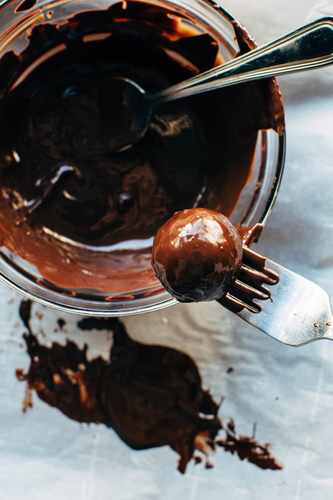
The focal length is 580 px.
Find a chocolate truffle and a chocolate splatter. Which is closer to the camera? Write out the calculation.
Chocolate truffle: at (196, 255), depth ≈ 19.7 cm
Chocolate splatter: at (134, 395), depth ≈ 27.6 cm
Comparison: 19.7 < 27.6
Closer: chocolate truffle
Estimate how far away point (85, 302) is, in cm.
24.2
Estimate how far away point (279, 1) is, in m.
0.261
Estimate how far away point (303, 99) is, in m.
0.266
